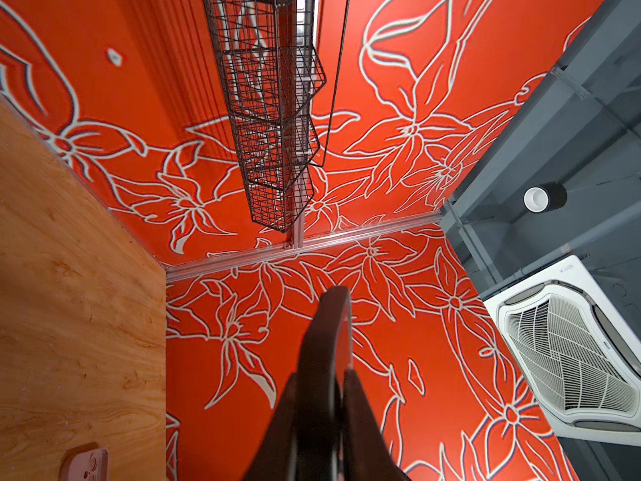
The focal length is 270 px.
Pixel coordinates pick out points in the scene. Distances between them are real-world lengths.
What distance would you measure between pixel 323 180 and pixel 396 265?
0.412 metres

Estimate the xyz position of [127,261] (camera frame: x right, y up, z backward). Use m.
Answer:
(-0.401, -0.040, -0.560)

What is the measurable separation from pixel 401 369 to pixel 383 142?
576 millimetres

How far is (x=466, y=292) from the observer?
2.921ft

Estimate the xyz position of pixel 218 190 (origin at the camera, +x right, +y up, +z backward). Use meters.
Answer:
(-0.232, 0.108, -0.607)

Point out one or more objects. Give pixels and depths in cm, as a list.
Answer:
- pink case (87, 461): 36.0 cm

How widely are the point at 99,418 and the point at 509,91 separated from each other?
0.943 meters

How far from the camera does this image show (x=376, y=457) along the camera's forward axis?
6.3 cm

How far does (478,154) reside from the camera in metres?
0.761

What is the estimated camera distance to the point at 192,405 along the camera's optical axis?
0.692 meters

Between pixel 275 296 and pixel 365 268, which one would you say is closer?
pixel 275 296

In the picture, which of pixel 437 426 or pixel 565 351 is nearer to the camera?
pixel 437 426

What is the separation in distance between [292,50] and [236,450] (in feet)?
2.599

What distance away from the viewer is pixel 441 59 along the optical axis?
47.7cm

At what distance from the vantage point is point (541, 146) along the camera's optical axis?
216.3cm

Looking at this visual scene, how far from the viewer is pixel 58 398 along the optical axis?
1.104ft

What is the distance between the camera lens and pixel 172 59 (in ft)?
1.218

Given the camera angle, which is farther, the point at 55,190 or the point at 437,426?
the point at 437,426
